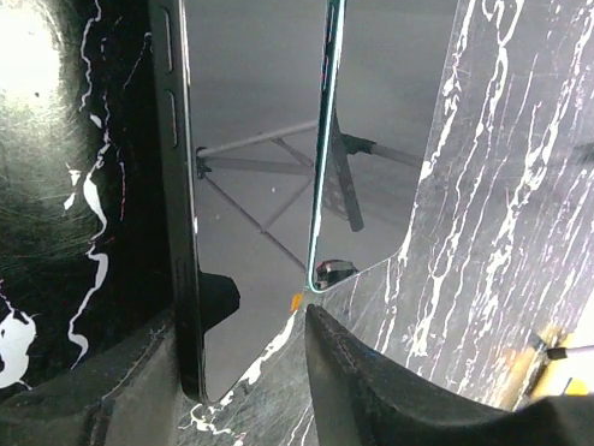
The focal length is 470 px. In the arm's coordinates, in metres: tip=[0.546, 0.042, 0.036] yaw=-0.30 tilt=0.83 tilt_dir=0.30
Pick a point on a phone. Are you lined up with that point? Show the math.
Phone: at (237, 271)
Spot straight below the gripper: (243, 312)
Offset right in the image: about -0.004 m
Offset up in the image: about 0.016 m
Image right, in the arm's axes = (cos(yaw), sin(yaw)) = (cos(-0.30), sin(-0.30)) = (0.955, -0.296)
Image up, in the arm's axes = (-sin(yaw), cos(yaw)) = (0.296, 0.955)
Move = offset right * image right + offset up * image up = -0.004 * (0.955, -0.296) + 0.016 * (0.296, 0.955) = (0.001, 0.016) m
New position = tip + move = (0.546, 0.042) + (0.001, 0.016) = (0.547, 0.058) m
Length of the move = sqrt(0.001^2 + 0.016^2) = 0.016 m
Lined up (within 0.02 m)? 0.016 < 0.02, so yes
